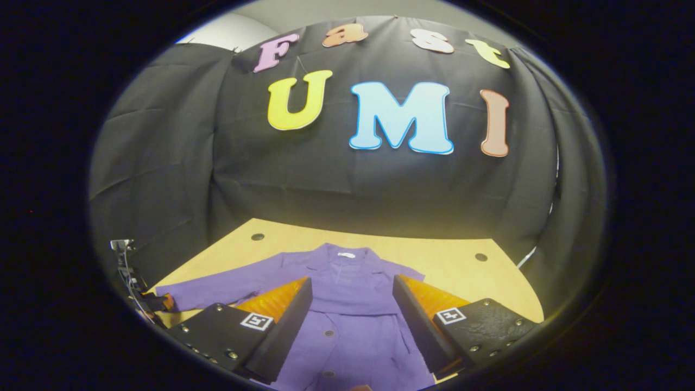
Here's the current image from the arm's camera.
Input: Which is farther out, the light wooden table seen at <444, 261> or the purple buttoned garment seen at <348, 304>? Return JSON.
Output: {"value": "light wooden table"}
Input: So how far away from us is point <441, 310> in this picture? In centimeters, please. Return JSON.
Output: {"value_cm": 7.3}
Input: What is the depth value of point <381, 165>? In centimeters, please. Return JSON.
Output: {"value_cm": 56.4}
